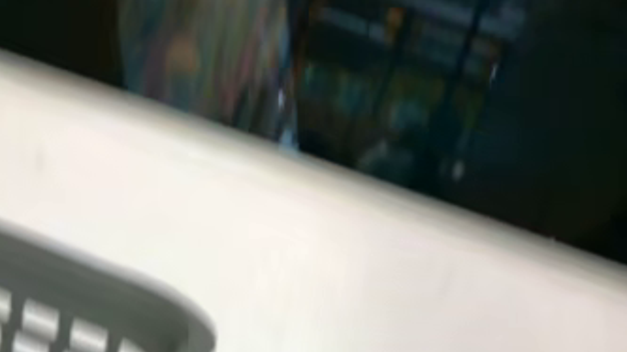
What is the depth value of the surface at 614,266?
Answer:
Around 69.6 cm.
From where this photo was taken, how far away is the surface at 112,70?
Answer:
73.6 cm, roughly.
How far away from the viewer does the surface at 123,70 sit?
Answer:
I'd estimate 73.6 cm.
distance camera the surface at 249,145
Answer:
The surface at 249,145 sits about 69.7 cm away.
What's the camera's distance to the surface at 454,268?
Answer:
The surface at 454,268 sits about 68.1 cm away.
What's the range from the camera to the surface at 522,160?
Answer:
The camera is 71.9 cm from the surface at 522,160.
What distance separates the surface at 562,226 from the camera?
Answer:
I'd estimate 71.5 cm.
